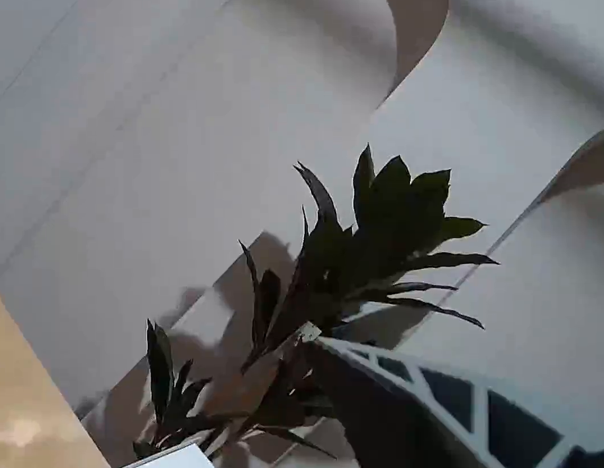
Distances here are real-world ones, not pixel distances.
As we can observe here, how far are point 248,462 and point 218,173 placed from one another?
3.133 ft

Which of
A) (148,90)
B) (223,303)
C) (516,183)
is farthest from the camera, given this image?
(148,90)

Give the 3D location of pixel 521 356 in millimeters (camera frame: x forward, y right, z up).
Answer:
(1714, 629, -347)

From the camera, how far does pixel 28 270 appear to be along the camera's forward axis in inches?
82.70

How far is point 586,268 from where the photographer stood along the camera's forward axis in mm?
1715

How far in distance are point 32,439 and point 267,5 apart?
1796 millimetres

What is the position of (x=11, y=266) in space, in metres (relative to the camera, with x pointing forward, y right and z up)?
(2.121, -1.183, -0.156)

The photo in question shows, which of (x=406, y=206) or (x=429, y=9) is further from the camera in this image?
(x=429, y=9)

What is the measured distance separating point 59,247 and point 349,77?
1.274 meters

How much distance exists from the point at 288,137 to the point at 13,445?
1.467 m

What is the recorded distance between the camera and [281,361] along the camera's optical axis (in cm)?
151.2

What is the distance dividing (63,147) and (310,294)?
1.127 metres

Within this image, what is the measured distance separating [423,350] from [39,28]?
179.3 cm

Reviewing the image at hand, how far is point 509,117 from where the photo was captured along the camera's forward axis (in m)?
1.634

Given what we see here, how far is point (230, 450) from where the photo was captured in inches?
64.93

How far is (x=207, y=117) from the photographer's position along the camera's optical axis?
2029 mm

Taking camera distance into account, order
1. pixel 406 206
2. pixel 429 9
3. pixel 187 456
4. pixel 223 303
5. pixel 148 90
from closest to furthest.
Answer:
pixel 187 456
pixel 406 206
pixel 223 303
pixel 429 9
pixel 148 90

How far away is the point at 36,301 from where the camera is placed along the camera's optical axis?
205.9cm

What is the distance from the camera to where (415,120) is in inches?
66.35

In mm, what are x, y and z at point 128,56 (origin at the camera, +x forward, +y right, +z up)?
(1929, -608, 659)

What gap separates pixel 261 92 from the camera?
2.002 m

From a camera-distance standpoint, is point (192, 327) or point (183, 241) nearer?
point (192, 327)

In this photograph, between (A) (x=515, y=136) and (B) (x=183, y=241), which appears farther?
(B) (x=183, y=241)
